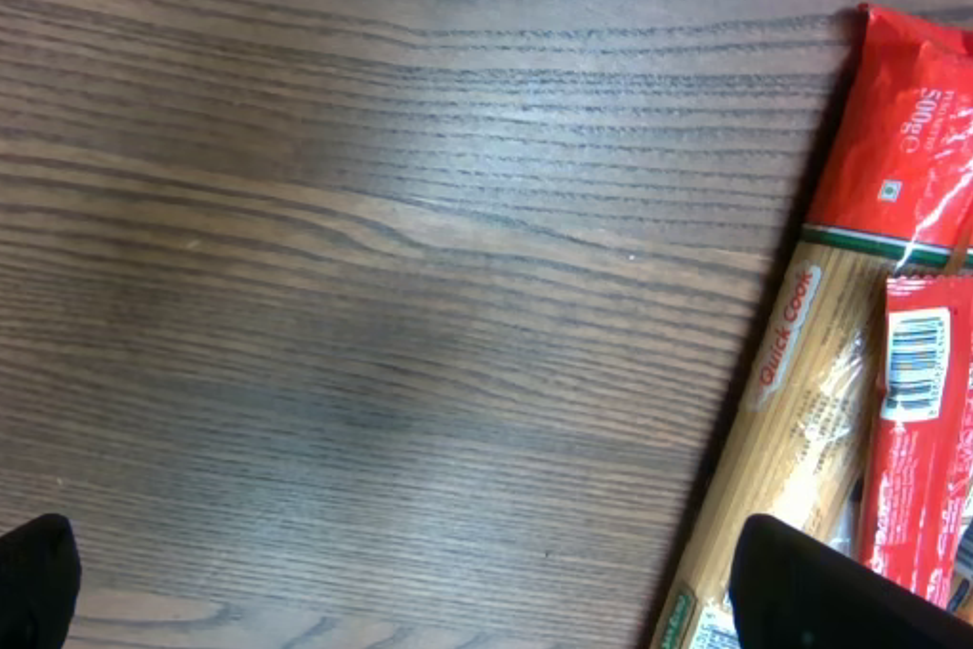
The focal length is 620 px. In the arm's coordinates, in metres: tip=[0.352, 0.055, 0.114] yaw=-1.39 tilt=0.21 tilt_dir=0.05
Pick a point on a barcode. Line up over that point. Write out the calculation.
Barcode: at (916, 357)
Where the gripper would land: (383, 341)
Offset right in the picture ≈ 0.152 m
Offset up in the picture ≈ 0.008 m (measured parallel to the ground, though from here the point appears below the landing spot)
Picture right, in the arm's axes = (cos(yaw), sin(yaw)) = (cos(-1.39), sin(-1.39)) = (0.180, -0.984)
Picture up, in the arm's axes = (-sin(yaw), cos(yaw)) = (0.984, 0.180)
Move = offset right × picture right + offset up × picture up = 0.152 × (0.180, -0.984) + 0.008 × (0.984, 0.180) = (0.035, -0.148) m
Target = tip + move = (0.352, 0.055) + (0.035, -0.148) = (0.387, -0.093) m
Length of the move = √(0.035² + (-0.148)²) = 0.152 m
Lined up before the move (within 0.02 m)? 0.152 ≥ 0.02, so no
